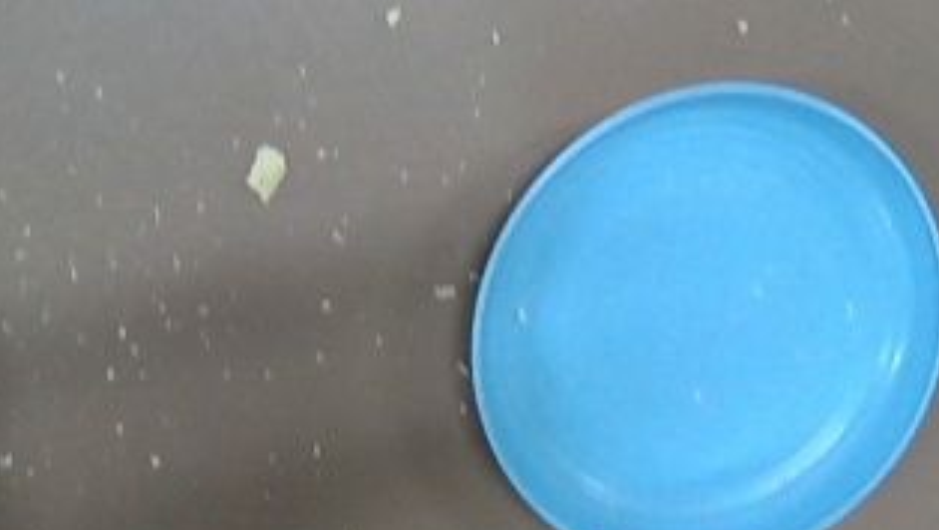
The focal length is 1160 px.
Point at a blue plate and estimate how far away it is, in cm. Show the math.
Location: (716, 312)
Edges: (533, 506), (888, 151)
Apparent size = √((888 - 533)² + (506 - 151)²) = 502 px
Actual size ≈ 19.9 cm
Depth = focal length · actual size / apparent size = 1160 · 19.9 / 502 = 46.0 cm
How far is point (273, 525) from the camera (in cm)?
48.4
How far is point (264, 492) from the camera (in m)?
0.479
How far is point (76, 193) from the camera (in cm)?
43.6
